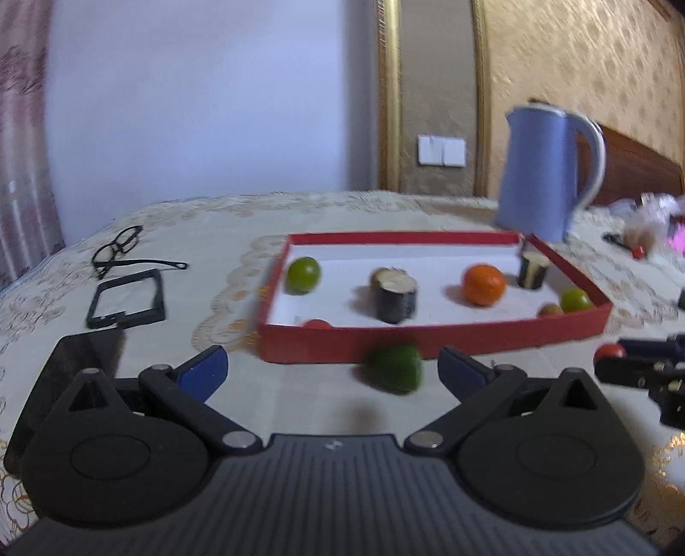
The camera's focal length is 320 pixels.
Operator: Taking depth into account, what's the distance between the spot at pixel (171, 153) and the spot at pixel (466, 169)? Answer in cm. Format: JSON
Robot: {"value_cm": 99.1}
Operator: Taking depth into account, what's the distance between the spot at pixel (132, 371) and the spot at pixel (567, 151)? Answer in cm. Format: JSON
Robot: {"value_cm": 64.6}
Operator: Taking depth into account, what's the distance between the spot at pixel (329, 201) and the spot at pixel (239, 301)? Answer in cm. Format: JSON
Robot: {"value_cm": 41.0}
